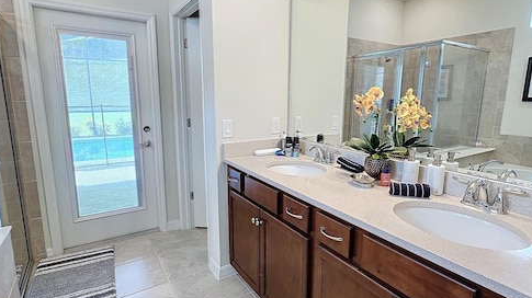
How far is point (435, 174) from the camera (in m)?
1.339
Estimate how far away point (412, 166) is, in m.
1.443
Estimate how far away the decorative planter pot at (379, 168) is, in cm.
152.6
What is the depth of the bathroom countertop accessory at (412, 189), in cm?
131.1
